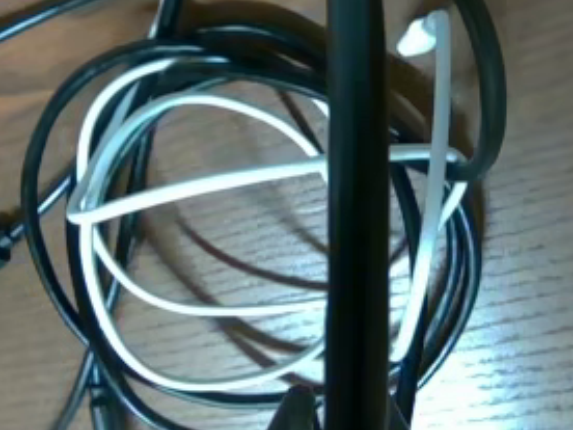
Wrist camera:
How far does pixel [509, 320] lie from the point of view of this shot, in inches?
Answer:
7.9 inches
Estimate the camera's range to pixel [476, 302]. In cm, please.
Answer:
20.1 centimetres
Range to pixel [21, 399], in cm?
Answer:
26.1 centimetres
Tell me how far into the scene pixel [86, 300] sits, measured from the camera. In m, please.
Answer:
0.230 metres
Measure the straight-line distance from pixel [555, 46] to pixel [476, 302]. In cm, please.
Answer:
7.7 centimetres
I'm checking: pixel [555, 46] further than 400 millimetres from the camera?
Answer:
no
